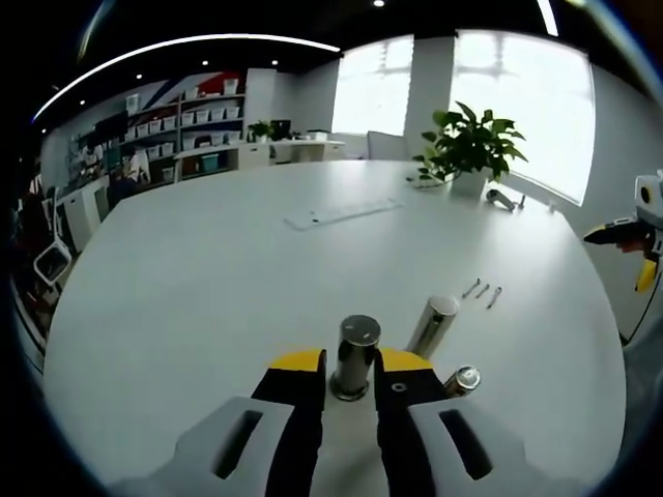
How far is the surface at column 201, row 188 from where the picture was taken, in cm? 50.8cm.
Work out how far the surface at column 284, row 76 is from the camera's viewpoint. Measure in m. 4.012m.
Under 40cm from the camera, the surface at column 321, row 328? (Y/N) Y.
